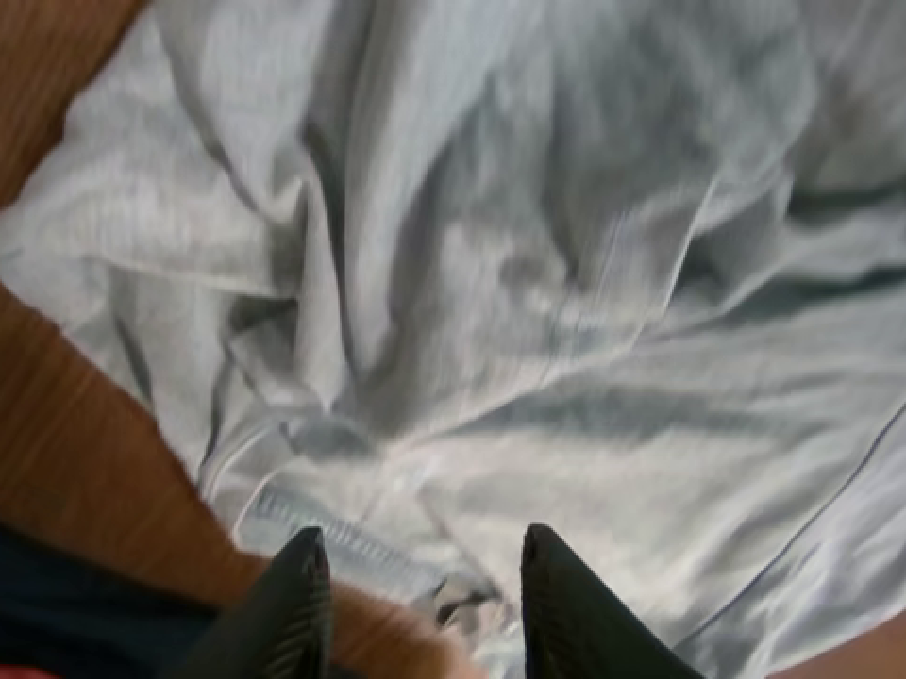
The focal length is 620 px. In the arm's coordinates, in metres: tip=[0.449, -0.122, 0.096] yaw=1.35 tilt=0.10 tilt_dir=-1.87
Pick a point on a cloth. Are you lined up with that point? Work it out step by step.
Cloth: pixel (501, 266)
Going straight down, the gripper lands at: (452, 374)
Error right in the picture ≈ 0.010 m
Error up in the picture ≈ 0.026 m
Picture right, in the arm's axes = (cos(yaw), sin(yaw)) = (cos(1.35), sin(1.35)) = (0.219, 0.976)
Picture up, in the arm's axes = (-sin(yaw), cos(yaw)) = (-0.976, 0.219)
Move = error right · picture right + error up · picture up = 0.010 · (0.219, 0.976) + 0.026 · (-0.976, 0.219) = (-0.023, 0.015) m
New position = tip + move = (0.449, -0.122) + (-0.023, 0.015) = (0.426, -0.107) m
Distance to move = √((-0.023)² + 0.015²) = 0.027 m
Lined up (within 0.02 m)? 0.027 ≥ 0.02, so no
